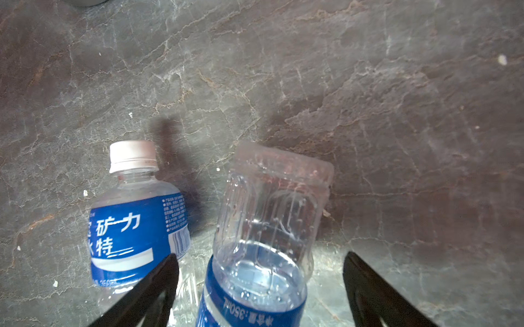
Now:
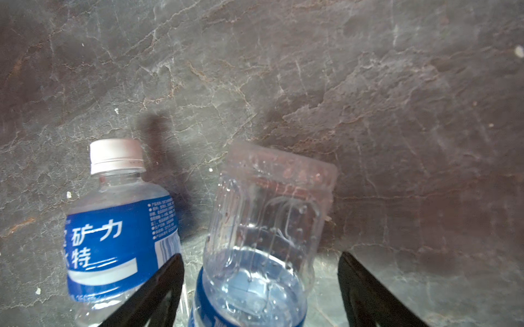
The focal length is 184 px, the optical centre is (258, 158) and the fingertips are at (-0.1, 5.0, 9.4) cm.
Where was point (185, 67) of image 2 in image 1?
[194, 74]
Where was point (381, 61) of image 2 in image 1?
[376, 69]
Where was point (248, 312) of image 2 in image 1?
[254, 293]
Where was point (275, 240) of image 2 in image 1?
[277, 233]
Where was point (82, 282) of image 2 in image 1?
[105, 268]
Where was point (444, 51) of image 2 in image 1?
[433, 60]
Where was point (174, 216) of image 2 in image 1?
[184, 212]
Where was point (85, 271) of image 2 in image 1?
[108, 258]
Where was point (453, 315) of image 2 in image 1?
[444, 304]
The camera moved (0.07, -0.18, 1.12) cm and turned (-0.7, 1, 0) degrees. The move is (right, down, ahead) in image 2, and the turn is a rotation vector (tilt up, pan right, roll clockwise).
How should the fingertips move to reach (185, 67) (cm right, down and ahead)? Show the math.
Match in image 1: (194, 74)
Lens distortion: small
Corrected for the turn = (194, 74) rotated by (0.7, -1, 0) degrees = (190, 71)
Parallax in x = 190 - 185 = 5 px, too small to triangulate
Depth by eye ≈ 15.8 cm
Right of the camera ≈ -6.3 cm
Down from the camera ≈ -7.4 cm
Offset = (right, down, depth) - fingertips = (-6.3, -7.4, 15.8) - (-0.1, 5.0, 9.4) = (-6.2, -12.4, 6.4) cm
Would the fingertips close on that exact spot? no
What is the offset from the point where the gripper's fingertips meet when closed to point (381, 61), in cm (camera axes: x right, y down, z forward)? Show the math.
Match in image 1: (376, 69)
Lens distortion: small
Corrected for the turn = (376, 69) rotated by (0.7, -1, 0) degrees = (372, 67)
Parallax in x = 372 - 381 = -9 px, too small to triangulate
Depth by eye ≈ 12.0 cm
Right of the camera ≈ 8.0 cm
Down from the camera ≈ -6.0 cm
Offset = (right, down, depth) - fingertips = (8.0, -6.0, 12.0) - (-0.1, 5.0, 9.4) = (8.1, -11.0, 2.6) cm
Would the fingertips close on that exact spot? no
